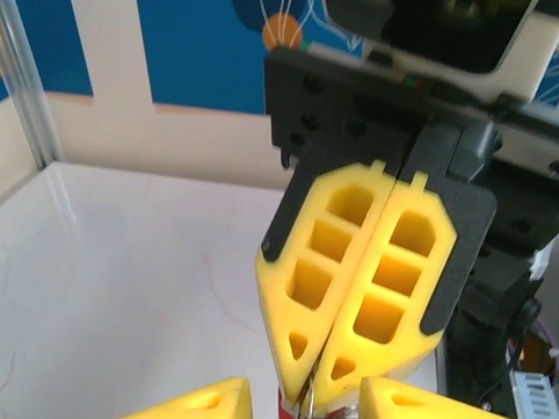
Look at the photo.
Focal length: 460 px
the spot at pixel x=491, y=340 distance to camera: 19 in
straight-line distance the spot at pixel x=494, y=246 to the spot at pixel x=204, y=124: 28 in
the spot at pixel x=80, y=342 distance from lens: 22 in
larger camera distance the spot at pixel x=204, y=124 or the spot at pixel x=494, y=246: The spot at pixel x=204, y=124
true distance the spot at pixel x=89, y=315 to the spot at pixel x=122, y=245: 5 in
